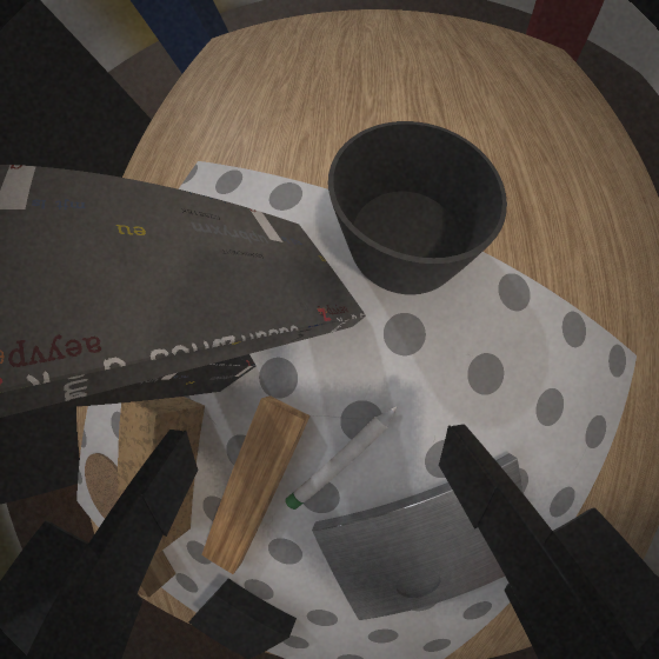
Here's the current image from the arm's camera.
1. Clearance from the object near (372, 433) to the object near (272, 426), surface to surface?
0.9 centimeters
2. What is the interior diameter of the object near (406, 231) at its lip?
8.1 centimeters
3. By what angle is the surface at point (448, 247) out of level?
0 degrees
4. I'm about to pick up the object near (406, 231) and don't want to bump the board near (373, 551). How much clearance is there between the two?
11.9 centimeters
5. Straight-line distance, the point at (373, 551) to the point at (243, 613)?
12.5 centimeters
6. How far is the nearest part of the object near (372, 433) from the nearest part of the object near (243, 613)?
11.2 centimeters
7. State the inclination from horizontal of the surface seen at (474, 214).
86 degrees
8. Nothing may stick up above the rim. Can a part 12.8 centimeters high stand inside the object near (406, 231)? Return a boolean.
false
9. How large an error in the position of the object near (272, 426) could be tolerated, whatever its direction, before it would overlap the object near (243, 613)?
2.7 centimeters
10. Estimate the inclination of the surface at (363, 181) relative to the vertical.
4 degrees
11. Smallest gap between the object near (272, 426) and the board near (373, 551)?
3.3 centimeters
